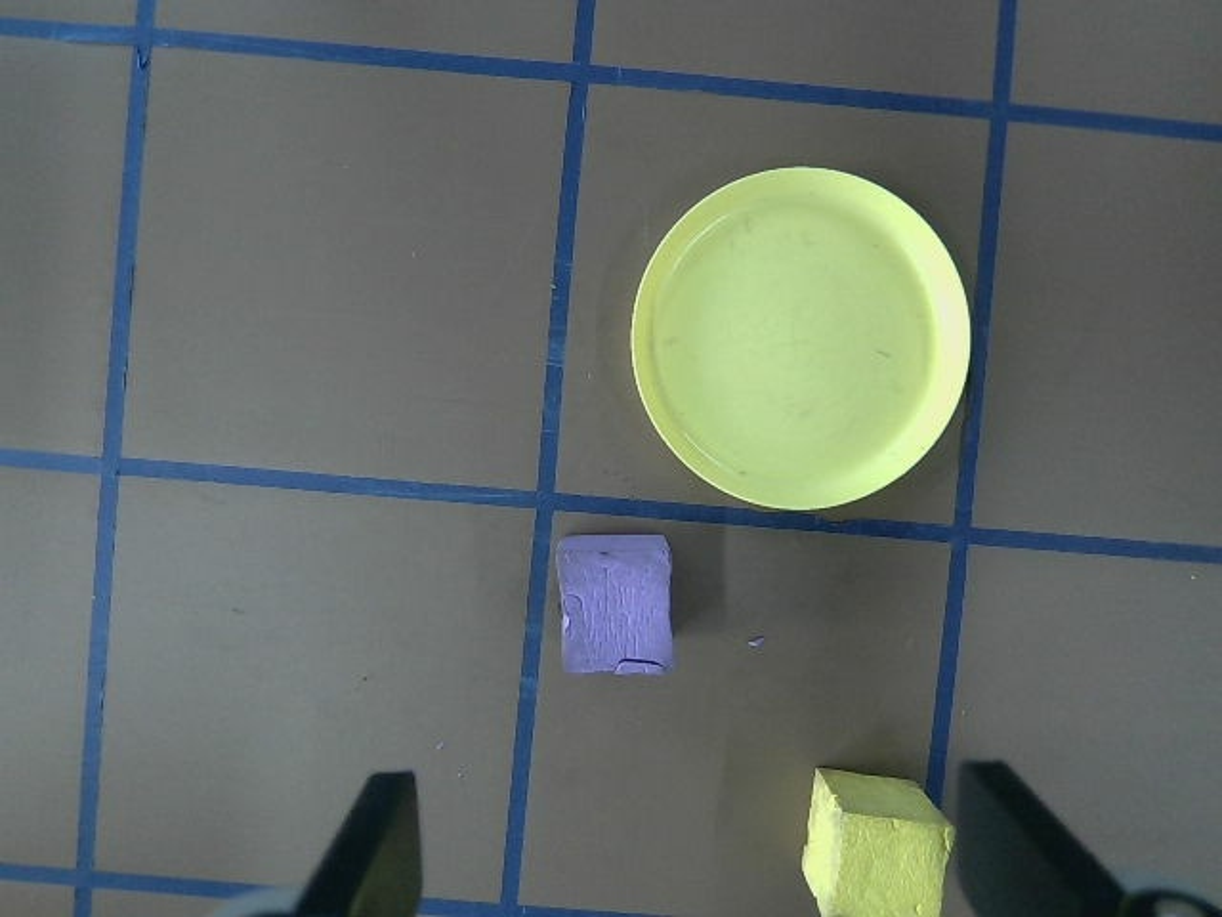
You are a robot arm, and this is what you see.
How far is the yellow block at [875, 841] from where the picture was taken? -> It's 45.0 centimeters away.
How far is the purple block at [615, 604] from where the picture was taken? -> It's 46.9 centimeters away.
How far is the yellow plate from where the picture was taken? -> It's 49.9 centimeters away.
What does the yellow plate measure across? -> My estimate is 18.9 centimeters.
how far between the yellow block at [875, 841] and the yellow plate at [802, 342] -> I get 26.7 centimeters.
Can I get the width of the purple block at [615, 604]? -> 5.9 centimeters, roughly.
